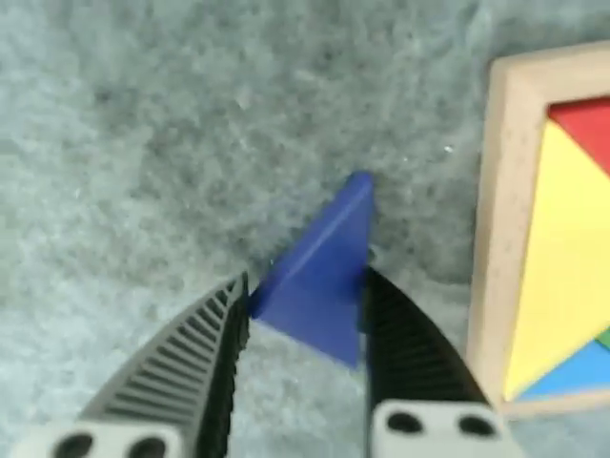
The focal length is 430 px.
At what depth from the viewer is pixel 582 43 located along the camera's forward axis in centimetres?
10.4

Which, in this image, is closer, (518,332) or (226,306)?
(226,306)

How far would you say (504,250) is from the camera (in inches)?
4.93

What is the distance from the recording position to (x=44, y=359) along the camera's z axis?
0.511ft

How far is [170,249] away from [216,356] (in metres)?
0.05

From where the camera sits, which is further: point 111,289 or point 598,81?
point 111,289

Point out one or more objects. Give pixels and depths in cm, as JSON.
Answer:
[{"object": "dark blue triangle", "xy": [319, 277], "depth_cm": 12.0}]

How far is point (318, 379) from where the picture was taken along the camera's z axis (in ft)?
0.51

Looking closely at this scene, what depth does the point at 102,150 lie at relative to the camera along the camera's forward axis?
116 mm

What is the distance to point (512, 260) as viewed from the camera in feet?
0.42

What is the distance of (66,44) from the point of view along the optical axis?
10.2 cm

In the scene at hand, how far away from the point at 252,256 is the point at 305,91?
53mm

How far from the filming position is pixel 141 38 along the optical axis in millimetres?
100

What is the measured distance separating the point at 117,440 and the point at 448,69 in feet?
0.35

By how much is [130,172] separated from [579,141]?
0.382 feet

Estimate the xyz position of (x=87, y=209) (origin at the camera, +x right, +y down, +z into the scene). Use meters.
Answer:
(-0.060, -0.005, 0.125)

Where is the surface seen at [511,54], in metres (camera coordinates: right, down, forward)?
(0.052, -0.041, 0.105)

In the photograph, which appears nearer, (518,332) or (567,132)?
(567,132)
